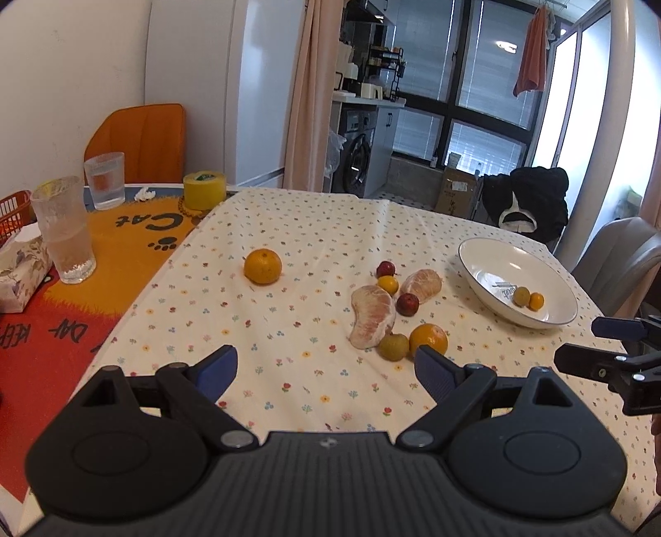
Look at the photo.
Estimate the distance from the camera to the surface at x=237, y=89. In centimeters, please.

82.3 centimetres.

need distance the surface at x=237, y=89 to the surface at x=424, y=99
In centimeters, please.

227.1 centimetres.

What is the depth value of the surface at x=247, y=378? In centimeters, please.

24.6 centimetres.

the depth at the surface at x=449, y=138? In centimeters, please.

254.2 centimetres.

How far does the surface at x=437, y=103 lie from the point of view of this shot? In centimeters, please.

240.6 centimetres.

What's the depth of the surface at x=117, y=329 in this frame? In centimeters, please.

25.5 centimetres.

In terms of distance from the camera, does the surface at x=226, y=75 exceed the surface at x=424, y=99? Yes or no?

No.

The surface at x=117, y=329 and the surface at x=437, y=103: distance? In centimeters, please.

298.3 centimetres.

